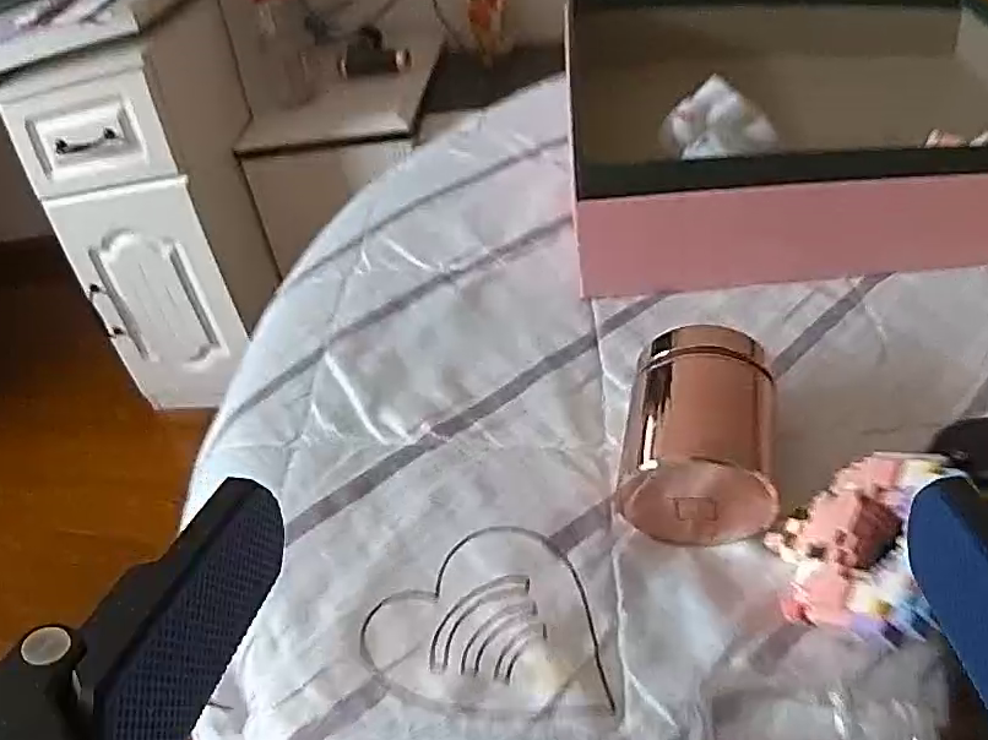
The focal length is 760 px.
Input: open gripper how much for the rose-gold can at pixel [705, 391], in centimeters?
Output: It measures about 4.2 cm.
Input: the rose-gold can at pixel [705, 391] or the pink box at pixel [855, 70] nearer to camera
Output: Going with the rose-gold can.
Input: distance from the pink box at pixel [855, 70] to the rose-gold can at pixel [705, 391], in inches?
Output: Just about 13.2 in.
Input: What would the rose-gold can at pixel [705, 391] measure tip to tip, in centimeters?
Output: 6.5 cm, roughly.
